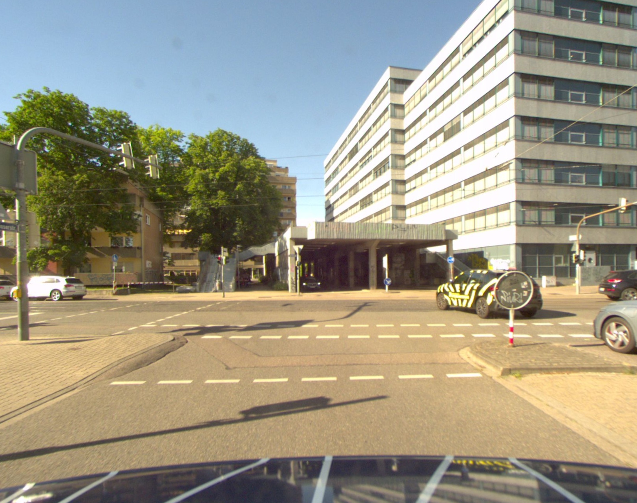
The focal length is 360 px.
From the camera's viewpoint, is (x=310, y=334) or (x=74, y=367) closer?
(x=74, y=367)

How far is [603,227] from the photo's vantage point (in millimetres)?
32789

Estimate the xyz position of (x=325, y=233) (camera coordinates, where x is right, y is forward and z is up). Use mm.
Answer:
(618, 30949, 1496)

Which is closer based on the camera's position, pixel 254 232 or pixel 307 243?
pixel 307 243

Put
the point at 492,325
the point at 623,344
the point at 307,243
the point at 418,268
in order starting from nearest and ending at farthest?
the point at 623,344 < the point at 492,325 < the point at 307,243 < the point at 418,268

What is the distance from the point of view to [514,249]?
31303 mm

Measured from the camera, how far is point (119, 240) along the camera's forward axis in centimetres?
3938

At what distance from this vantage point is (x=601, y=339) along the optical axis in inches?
249

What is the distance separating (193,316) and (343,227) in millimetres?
19540

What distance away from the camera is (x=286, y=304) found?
59.0 ft

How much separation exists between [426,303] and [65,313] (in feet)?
53.4

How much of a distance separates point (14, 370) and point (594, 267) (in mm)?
38763

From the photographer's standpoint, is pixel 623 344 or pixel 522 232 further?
pixel 522 232

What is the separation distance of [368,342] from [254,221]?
1702 inches

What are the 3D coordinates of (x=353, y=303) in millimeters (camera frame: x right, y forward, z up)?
(1817, 18055, -2656)

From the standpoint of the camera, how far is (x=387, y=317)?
12.4 meters

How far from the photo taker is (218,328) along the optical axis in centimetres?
1076

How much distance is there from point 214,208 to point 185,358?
153 ft

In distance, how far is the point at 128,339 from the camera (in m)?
8.97

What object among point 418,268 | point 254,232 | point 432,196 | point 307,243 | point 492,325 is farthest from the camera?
point 254,232

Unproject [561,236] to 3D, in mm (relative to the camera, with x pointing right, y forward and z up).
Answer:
(22020, 31842, 1273)

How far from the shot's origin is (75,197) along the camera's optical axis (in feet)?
99.4

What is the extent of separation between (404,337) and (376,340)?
0.79 metres
